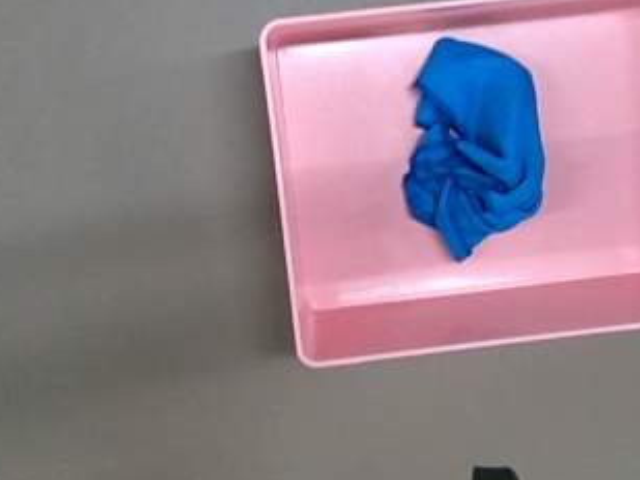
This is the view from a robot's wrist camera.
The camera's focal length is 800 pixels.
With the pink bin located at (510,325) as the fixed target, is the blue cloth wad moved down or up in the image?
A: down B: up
A: down
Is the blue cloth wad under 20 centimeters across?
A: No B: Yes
B: Yes
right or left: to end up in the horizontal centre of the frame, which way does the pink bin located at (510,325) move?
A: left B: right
A: left
